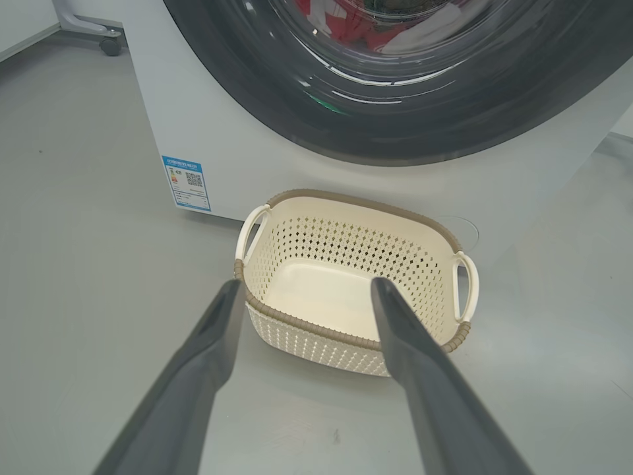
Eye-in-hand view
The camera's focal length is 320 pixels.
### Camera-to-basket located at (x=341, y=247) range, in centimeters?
53.0 cm

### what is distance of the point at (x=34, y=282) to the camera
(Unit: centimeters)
46.3 cm

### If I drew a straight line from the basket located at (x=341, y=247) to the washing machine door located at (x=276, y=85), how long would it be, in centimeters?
26.6 cm

